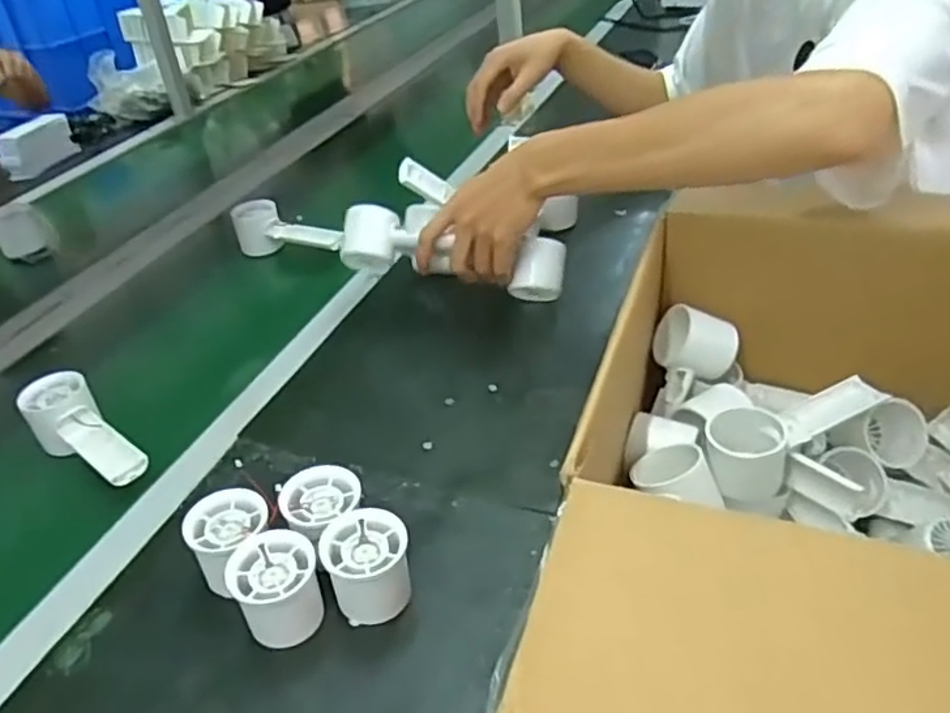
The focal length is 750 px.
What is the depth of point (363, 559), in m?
0.47
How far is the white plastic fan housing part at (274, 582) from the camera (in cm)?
48.7
